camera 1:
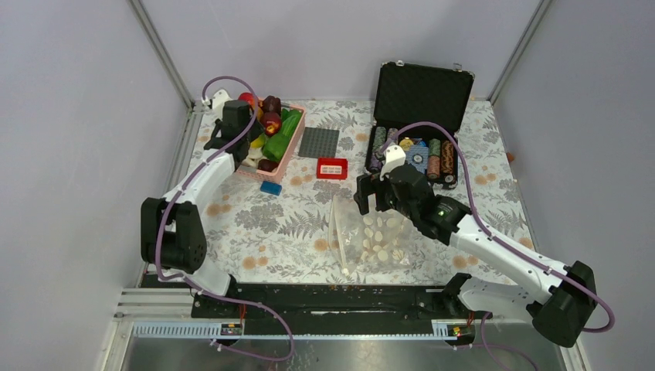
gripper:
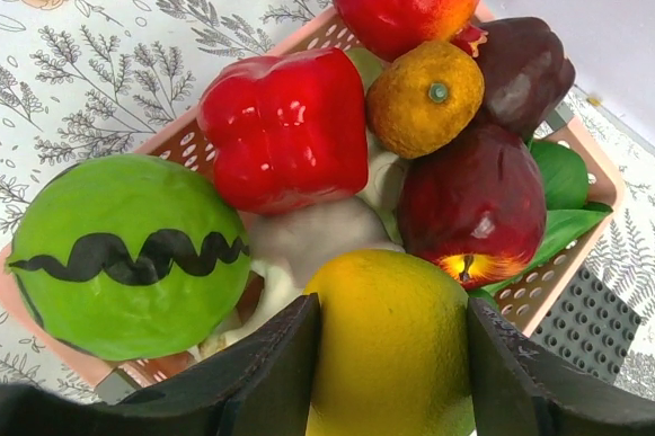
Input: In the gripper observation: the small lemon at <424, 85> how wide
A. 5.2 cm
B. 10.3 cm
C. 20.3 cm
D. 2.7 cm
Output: A
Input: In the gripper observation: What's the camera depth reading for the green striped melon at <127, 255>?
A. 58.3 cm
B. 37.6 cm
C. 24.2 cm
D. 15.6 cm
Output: D
